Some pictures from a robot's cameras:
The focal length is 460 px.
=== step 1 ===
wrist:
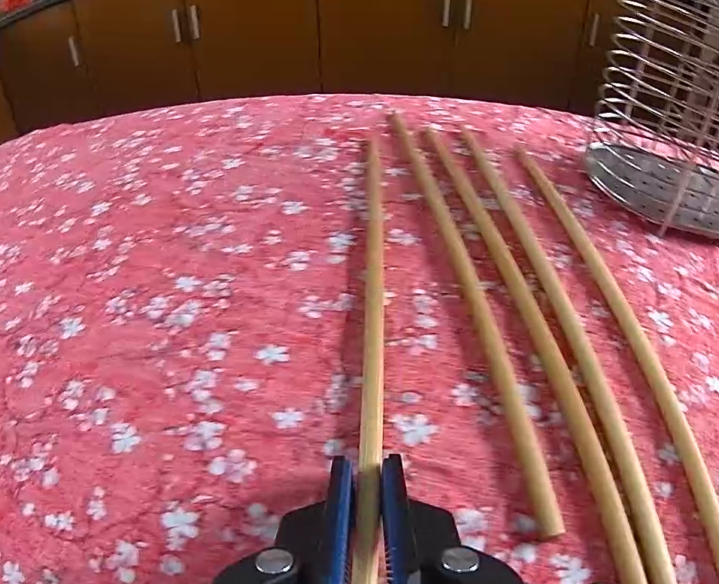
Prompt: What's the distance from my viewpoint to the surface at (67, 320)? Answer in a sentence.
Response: Relative to the camera, the surface at (67, 320) sits at a depth of 17.1 cm.

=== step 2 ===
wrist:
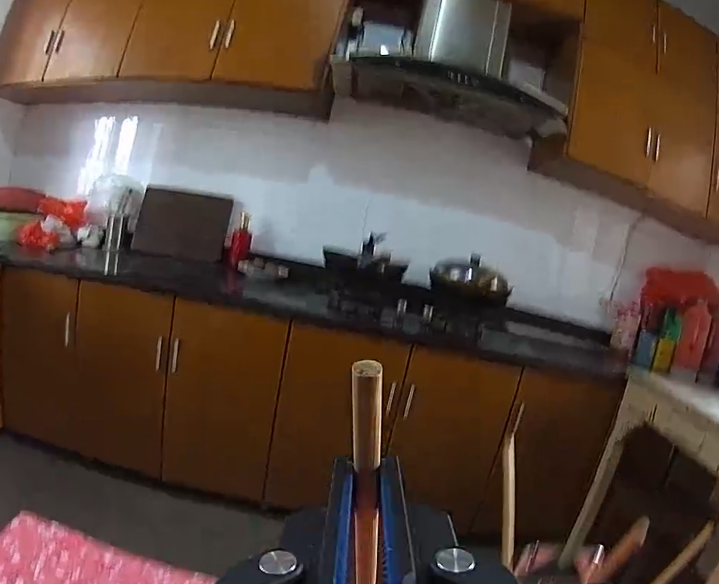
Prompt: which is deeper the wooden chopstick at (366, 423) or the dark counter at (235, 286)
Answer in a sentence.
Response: Out of the wooden chopstick at (366, 423) and the dark counter at (235, 286), the one further from the camera is the dark counter.

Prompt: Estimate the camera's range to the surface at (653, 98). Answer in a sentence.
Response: The surface at (653, 98) lies at roughly 152.7 cm from the camera.

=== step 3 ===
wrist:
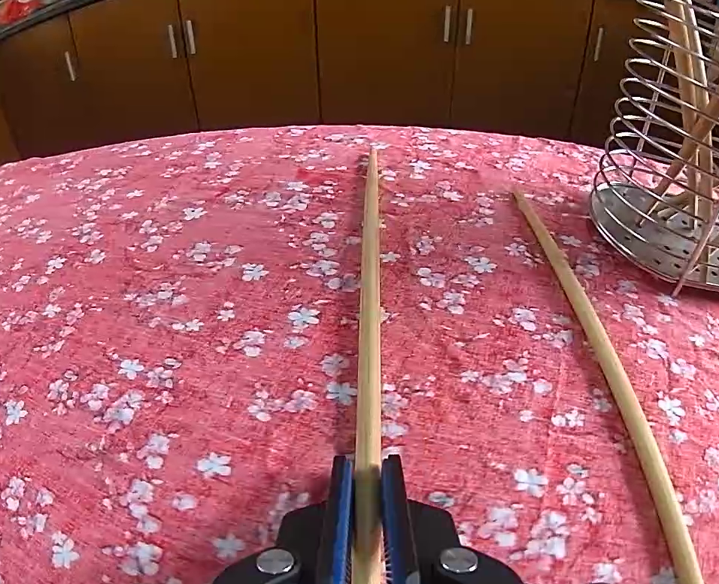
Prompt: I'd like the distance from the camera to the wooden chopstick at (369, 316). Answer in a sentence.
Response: In camera coordinates, the wooden chopstick at (369, 316) has a depth of 16.8 cm.

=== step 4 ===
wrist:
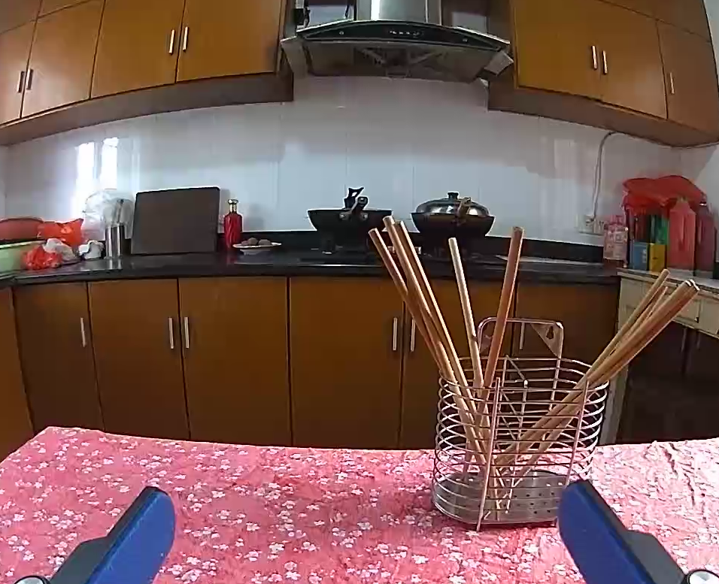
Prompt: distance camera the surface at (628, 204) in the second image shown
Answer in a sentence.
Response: Along the camera's viewing axis, the surface at (628, 204) in the second image shown is 188.1 cm out.

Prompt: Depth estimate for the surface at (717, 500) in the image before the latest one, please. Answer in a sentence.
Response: The range from the camera to the surface at (717, 500) in the image before the latest one is 11.1 cm.

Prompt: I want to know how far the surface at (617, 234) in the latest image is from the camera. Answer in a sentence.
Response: From where the picture was taken, the surface at (617, 234) in the latest image is about 195.3 cm away.

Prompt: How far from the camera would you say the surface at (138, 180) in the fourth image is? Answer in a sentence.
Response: The surface at (138, 180) in the fourth image sits 201.9 cm from the camera.

